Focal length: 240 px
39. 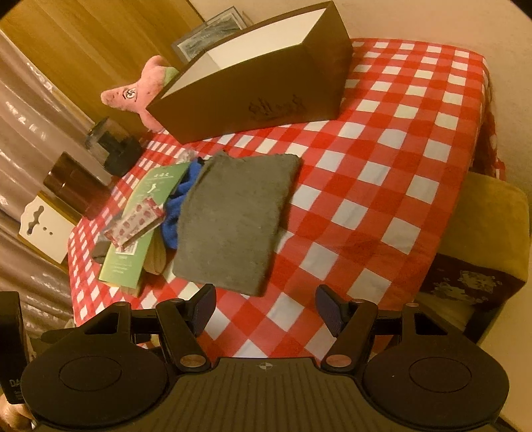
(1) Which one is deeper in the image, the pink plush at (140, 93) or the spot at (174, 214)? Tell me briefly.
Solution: The farther one is the pink plush at (140, 93).
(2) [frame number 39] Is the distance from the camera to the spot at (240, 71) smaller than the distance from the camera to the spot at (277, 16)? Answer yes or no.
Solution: Yes.
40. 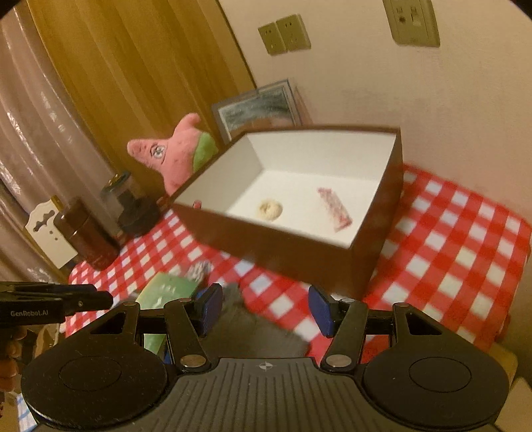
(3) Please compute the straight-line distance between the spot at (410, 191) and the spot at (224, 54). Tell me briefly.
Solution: Straight line: 64.4 cm.
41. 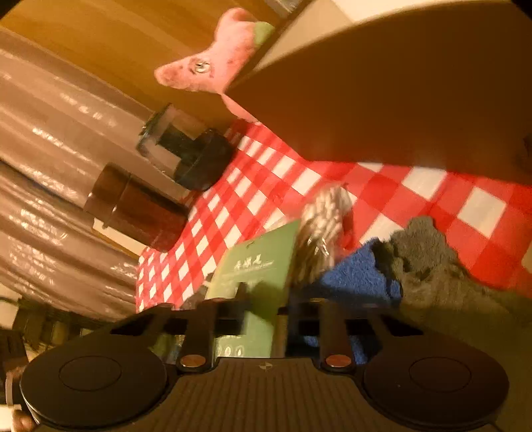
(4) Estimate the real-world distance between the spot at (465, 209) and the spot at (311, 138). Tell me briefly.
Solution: 14.2 cm or so.
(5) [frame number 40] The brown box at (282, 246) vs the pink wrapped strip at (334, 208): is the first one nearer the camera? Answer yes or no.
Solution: Yes.
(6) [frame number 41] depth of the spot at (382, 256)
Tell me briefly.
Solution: Approximately 14.3 cm.
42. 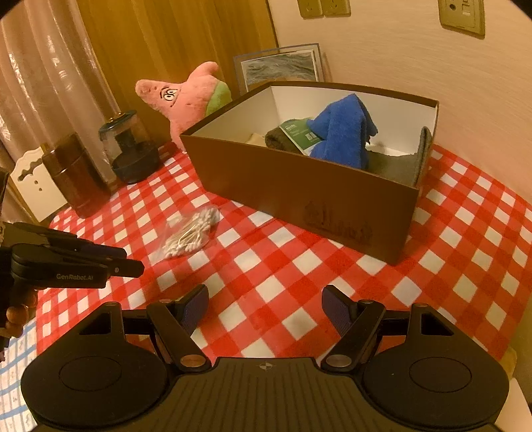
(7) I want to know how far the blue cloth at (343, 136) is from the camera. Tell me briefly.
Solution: Depth: 25.8 cm.
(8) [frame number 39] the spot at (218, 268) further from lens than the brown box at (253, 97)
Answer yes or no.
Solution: No.
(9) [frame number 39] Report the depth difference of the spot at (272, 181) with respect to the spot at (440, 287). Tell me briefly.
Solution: Close to -15.3 cm.
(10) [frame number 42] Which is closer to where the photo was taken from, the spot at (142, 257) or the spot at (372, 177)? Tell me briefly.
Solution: It's the spot at (372, 177).
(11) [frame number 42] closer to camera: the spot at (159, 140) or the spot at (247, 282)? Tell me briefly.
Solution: I'd say the spot at (247, 282).
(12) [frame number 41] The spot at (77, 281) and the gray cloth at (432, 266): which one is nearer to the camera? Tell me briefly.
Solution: The gray cloth at (432, 266) is nearer the lens.
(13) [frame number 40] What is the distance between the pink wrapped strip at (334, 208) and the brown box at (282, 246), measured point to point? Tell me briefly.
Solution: Best guess: 16.4 cm.
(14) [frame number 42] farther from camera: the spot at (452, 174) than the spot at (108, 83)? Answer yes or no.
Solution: No.
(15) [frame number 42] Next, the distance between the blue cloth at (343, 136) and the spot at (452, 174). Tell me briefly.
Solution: It comes to 24.1 cm.
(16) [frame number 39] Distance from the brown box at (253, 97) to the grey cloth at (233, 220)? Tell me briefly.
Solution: Around 18.0 cm.
